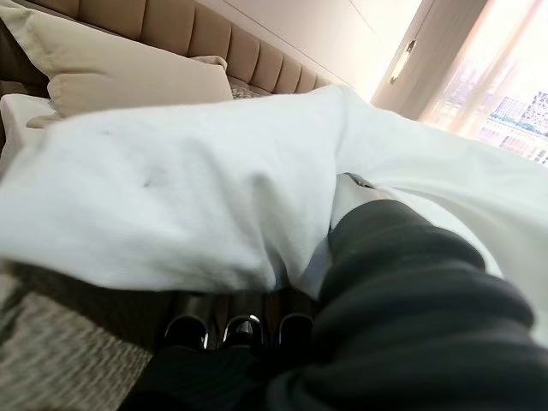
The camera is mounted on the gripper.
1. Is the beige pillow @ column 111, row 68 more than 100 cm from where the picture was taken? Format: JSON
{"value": false}
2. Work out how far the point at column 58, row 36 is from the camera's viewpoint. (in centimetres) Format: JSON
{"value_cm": 67.5}
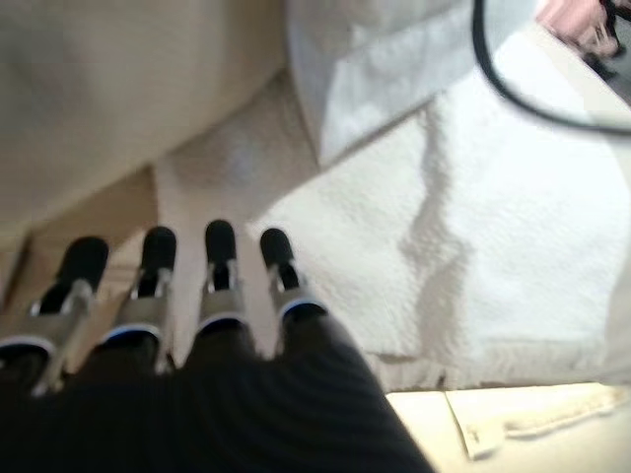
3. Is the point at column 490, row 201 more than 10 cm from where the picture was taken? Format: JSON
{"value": true}
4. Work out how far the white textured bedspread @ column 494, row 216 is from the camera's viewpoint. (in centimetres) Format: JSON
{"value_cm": 27.6}
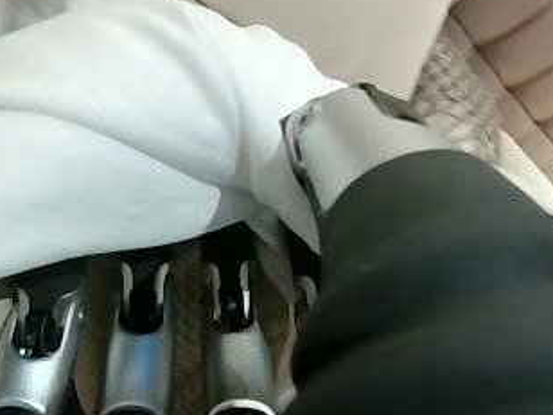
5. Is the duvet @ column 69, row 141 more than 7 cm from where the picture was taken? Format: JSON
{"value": true}
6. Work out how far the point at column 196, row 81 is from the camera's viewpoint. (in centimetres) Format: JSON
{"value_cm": 9.8}
